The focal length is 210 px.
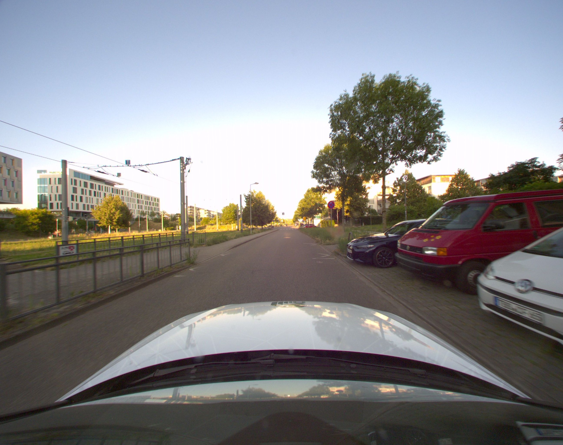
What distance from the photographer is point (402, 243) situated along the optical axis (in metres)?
5.31

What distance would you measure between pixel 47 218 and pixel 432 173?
101 metres

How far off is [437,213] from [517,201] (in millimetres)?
1394

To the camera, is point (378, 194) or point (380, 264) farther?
point (378, 194)

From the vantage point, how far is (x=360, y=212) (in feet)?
140

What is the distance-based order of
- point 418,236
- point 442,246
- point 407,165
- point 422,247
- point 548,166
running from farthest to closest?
point 548,166 → point 407,165 → point 418,236 → point 422,247 → point 442,246

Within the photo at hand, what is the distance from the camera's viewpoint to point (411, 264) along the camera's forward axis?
471 centimetres

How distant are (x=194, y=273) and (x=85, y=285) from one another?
2.63 metres

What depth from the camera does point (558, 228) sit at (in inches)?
126

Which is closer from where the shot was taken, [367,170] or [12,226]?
[367,170]

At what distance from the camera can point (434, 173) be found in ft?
208

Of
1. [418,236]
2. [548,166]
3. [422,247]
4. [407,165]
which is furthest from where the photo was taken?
[548,166]

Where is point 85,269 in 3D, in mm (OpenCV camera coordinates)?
(-6761, 1629, 7127)

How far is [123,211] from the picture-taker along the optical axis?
54.9m

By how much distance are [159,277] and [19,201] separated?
11358cm

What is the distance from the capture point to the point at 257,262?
828 cm

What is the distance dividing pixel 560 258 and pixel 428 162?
9.00 m

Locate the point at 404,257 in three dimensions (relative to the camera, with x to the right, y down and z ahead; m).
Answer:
(2.85, 0.86, 5.05)

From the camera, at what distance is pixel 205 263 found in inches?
344

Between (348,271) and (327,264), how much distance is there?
1106 mm

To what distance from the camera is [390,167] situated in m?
11.1

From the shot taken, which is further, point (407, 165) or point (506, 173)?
point (506, 173)

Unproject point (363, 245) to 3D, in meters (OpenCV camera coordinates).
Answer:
(2.58, 0.80, 6.95)
